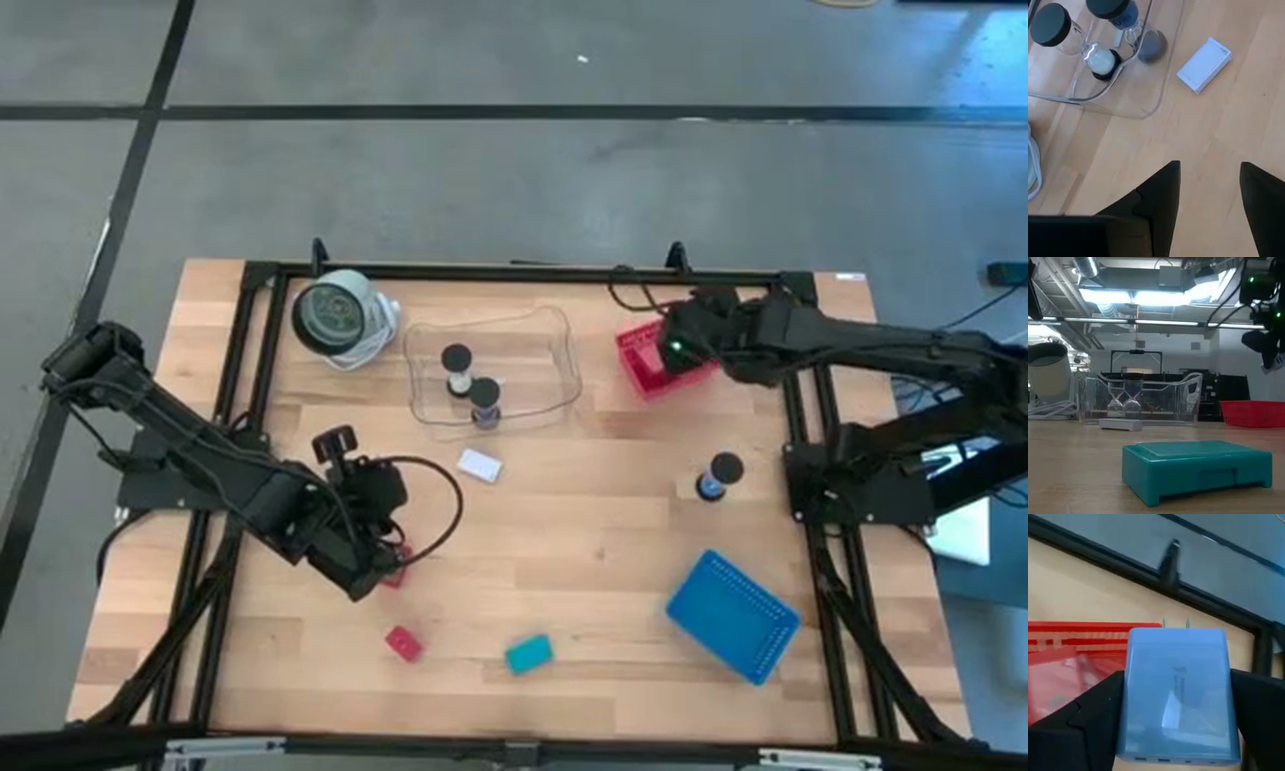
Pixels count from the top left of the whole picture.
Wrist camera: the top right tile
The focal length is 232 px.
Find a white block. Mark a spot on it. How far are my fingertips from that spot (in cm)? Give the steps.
Where the fingertips would meet: at (1209, 171), depth ≈ 11.0 cm
White block: at (1203, 64), depth ≈ 27.3 cm
Forward = object depth − fingertip depth = 27.3 − 11.0 = 16.3 cm
Right of the fingertips ≈ 0.8 cm
Down from the fingertips ≈ -9.7 cm
Total distance = √(forward² + right² + down²) = √(16.3² + 0.8² + (-9.7)²) = 19.0 cm
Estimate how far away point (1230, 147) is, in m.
0.260
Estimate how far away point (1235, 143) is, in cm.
25.9
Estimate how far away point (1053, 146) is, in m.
0.331
